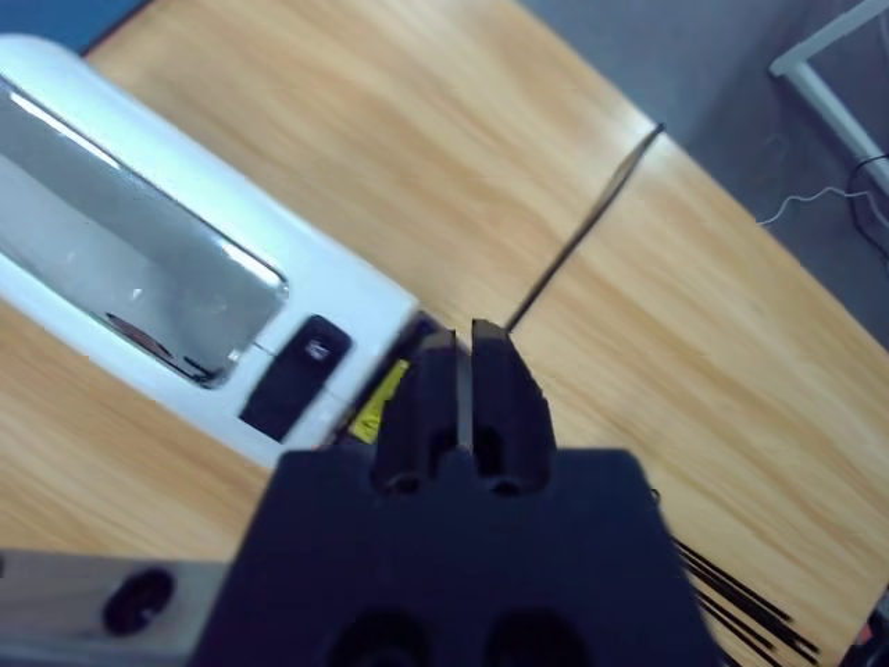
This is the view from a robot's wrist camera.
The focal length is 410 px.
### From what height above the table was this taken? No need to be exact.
0.38 metres

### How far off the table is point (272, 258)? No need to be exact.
0.21 metres

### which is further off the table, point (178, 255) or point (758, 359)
point (178, 255)

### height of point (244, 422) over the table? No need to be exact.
0.22 metres

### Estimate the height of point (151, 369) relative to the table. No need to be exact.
0.21 metres

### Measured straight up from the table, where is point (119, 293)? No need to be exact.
0.22 metres

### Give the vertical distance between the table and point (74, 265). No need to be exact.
0.22 metres

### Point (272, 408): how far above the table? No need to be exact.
0.22 metres

